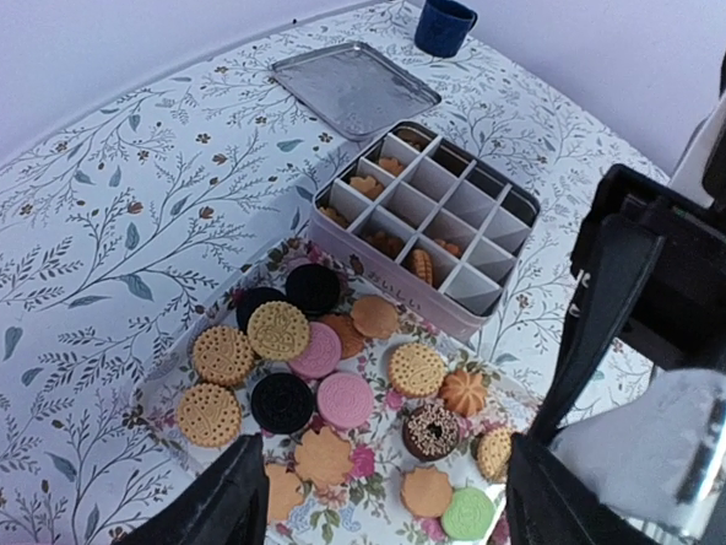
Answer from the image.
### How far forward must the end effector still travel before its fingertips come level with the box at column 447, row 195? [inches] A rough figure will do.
12 in

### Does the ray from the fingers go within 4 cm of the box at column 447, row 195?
No

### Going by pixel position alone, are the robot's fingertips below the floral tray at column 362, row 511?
No

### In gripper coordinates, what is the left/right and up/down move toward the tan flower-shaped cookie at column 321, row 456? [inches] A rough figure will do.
Left: 2 in, down: 6 in

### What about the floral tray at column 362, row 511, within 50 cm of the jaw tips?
Yes

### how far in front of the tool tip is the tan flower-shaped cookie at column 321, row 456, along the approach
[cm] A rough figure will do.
11 cm

